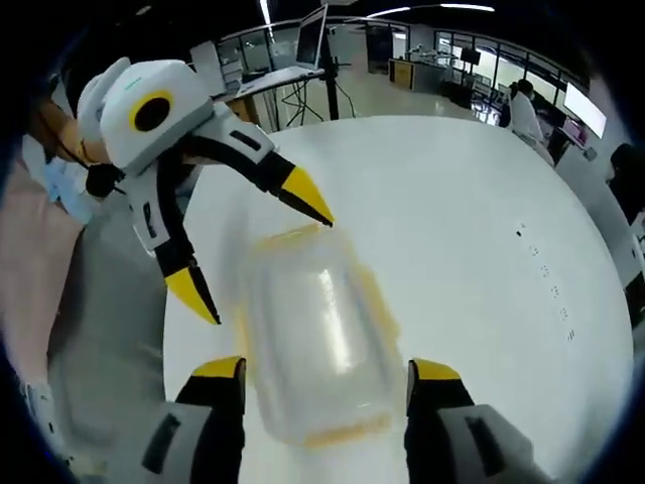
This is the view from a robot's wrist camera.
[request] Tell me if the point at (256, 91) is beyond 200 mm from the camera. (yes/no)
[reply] Yes
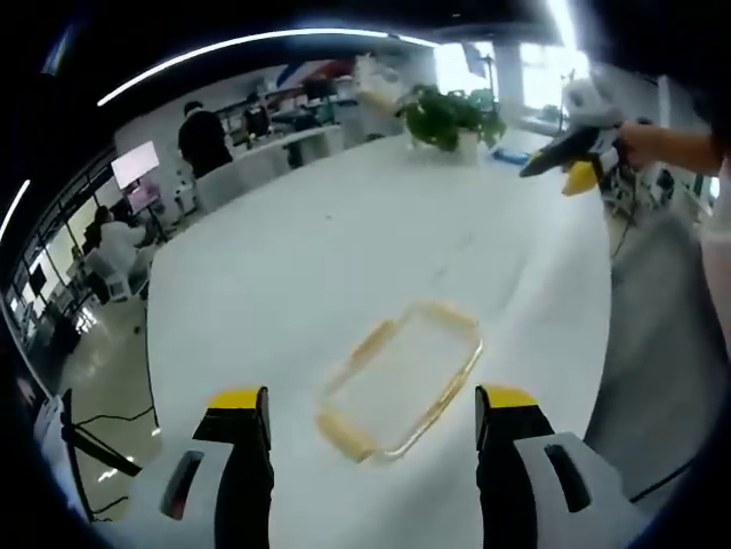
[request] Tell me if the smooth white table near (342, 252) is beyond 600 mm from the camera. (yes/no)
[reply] No
